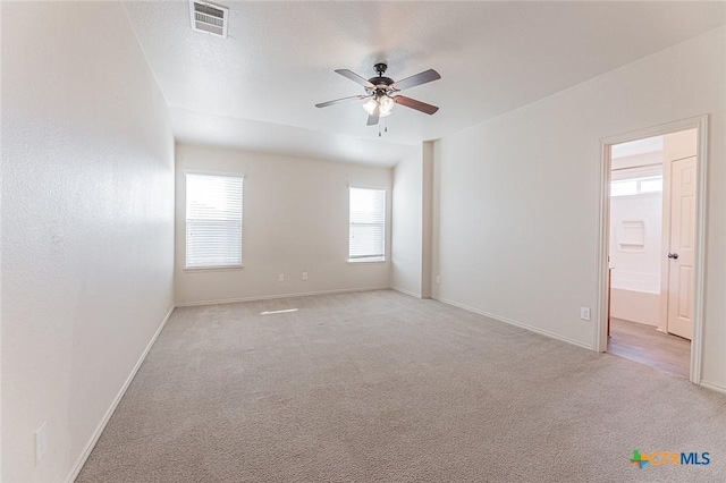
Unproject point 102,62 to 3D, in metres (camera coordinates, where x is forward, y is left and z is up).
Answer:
(1.84, 1.56, 1.07)

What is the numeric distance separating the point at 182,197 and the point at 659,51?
5.85 m

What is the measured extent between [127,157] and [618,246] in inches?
297

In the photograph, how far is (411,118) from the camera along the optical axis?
4.24 metres

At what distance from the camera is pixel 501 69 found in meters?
2.91

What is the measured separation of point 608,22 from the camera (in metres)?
2.24

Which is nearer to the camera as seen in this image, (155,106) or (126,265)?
(126,265)

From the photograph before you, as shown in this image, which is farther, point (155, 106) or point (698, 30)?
point (155, 106)

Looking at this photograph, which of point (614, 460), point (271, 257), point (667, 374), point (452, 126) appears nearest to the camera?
point (614, 460)

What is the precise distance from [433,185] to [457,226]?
0.95 m

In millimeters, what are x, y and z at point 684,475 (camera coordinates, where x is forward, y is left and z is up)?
(1531, -1600, -1166)

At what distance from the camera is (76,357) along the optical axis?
1.53 metres

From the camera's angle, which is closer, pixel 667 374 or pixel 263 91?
pixel 667 374

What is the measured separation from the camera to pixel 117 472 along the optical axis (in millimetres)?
1514

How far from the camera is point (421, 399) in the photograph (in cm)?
220

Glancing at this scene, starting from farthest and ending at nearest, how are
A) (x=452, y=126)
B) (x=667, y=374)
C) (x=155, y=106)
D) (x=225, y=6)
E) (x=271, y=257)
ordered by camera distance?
(x=271, y=257), (x=452, y=126), (x=155, y=106), (x=667, y=374), (x=225, y=6)

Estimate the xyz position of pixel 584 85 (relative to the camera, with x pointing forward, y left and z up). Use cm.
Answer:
(314, -227, 159)

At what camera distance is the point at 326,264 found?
5938 mm

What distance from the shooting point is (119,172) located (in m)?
2.09

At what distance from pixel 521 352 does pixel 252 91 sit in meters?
3.94

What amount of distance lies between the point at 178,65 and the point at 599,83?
4041mm

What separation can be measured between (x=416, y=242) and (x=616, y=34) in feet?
12.2

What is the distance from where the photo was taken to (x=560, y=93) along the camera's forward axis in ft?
11.0
